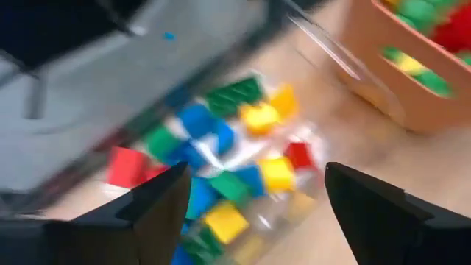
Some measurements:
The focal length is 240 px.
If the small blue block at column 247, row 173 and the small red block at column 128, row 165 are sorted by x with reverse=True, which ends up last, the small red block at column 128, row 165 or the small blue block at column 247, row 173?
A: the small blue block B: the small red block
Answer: B
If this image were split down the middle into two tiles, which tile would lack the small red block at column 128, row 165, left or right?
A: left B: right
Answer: B
